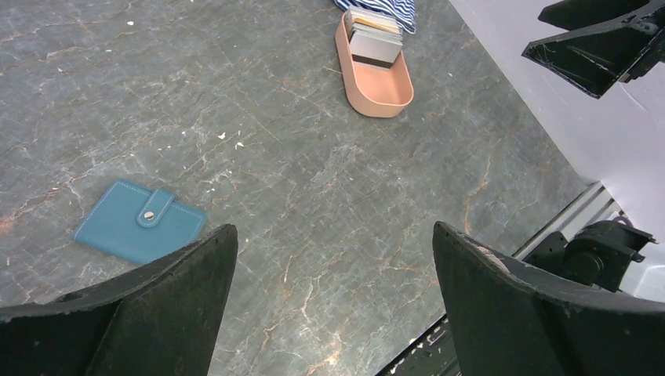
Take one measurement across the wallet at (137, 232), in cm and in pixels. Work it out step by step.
True span ~ 7.5 cm
Endpoints: (127, 259), (154, 190)
Span in pixels = sqrt((154 - 127)**2 + (259 - 190)**2) = 74 px
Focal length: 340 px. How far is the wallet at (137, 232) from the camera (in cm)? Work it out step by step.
Depth = focal length * true span / span in pixels = 340 * 7.5 / 74 = 34.5 cm
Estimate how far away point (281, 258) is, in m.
0.408
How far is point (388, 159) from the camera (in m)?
0.522
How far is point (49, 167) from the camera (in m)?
0.357
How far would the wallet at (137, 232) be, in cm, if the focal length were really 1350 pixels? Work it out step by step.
Depth = focal length * true span / span in pixels = 1350 * 7.5 / 74 = 136.8 cm
